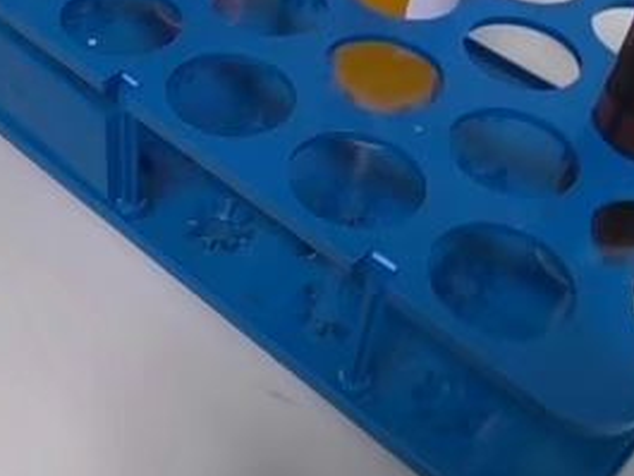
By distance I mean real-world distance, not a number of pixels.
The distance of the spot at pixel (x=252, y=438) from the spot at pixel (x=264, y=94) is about 7.9 cm.
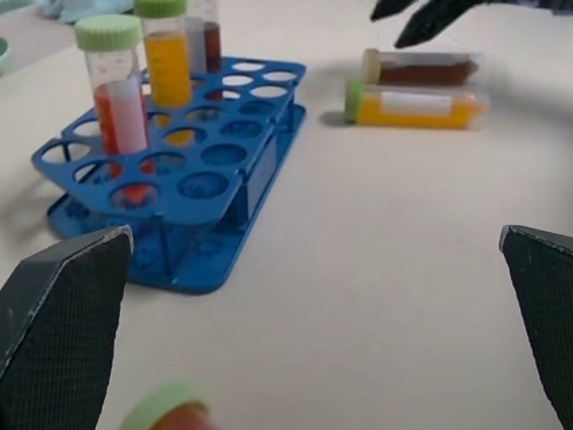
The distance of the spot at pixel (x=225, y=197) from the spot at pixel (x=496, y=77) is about 38.0 cm.
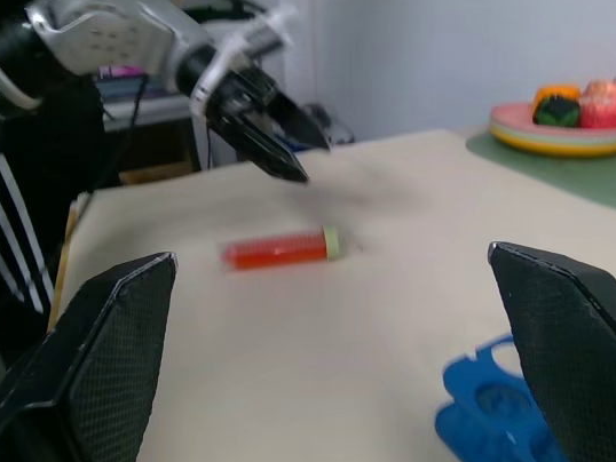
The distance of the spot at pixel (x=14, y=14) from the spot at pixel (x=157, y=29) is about 10.6 cm.
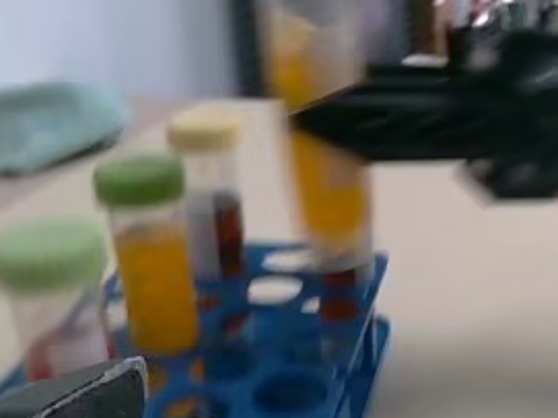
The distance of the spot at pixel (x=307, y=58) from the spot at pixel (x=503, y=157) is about 8.2 cm.
